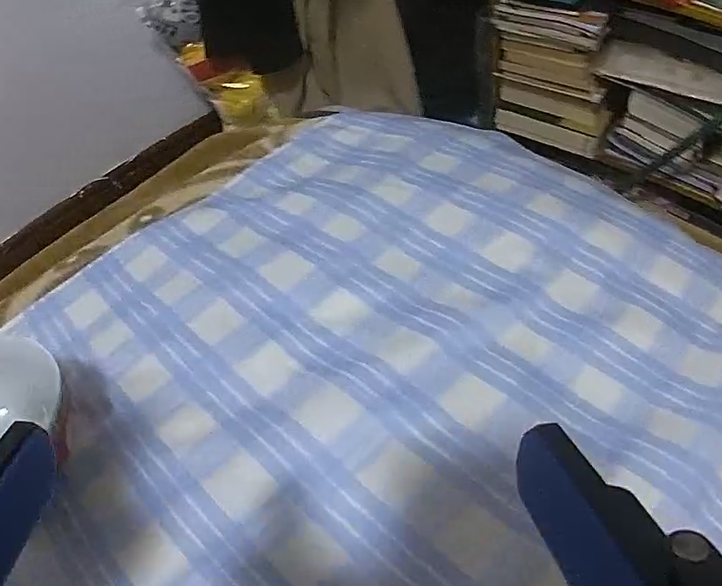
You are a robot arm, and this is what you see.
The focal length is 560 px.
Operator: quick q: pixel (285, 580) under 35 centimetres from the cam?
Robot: yes
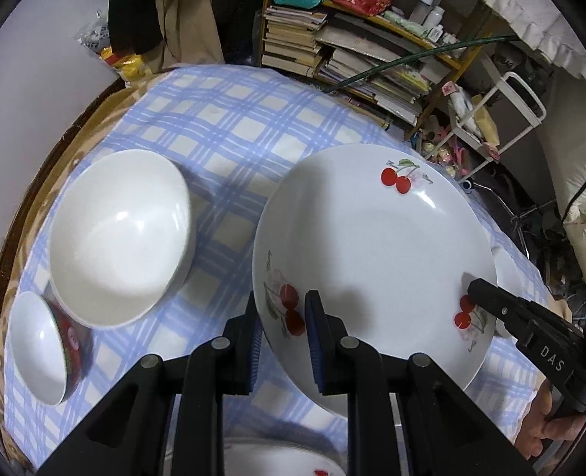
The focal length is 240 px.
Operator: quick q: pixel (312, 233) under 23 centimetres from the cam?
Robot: yes
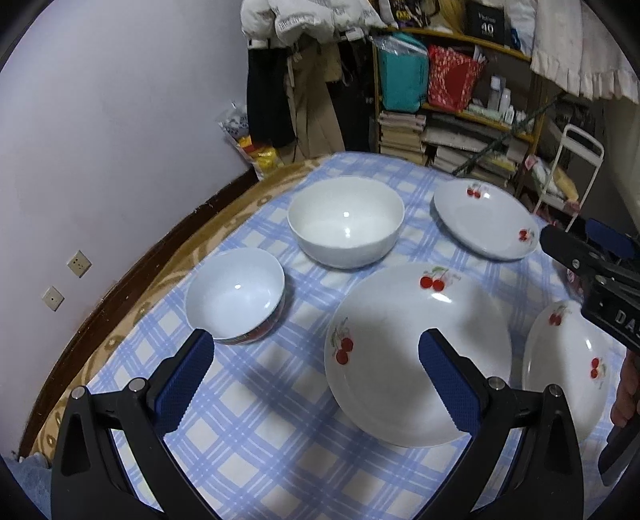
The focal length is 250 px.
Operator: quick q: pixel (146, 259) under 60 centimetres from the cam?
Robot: no
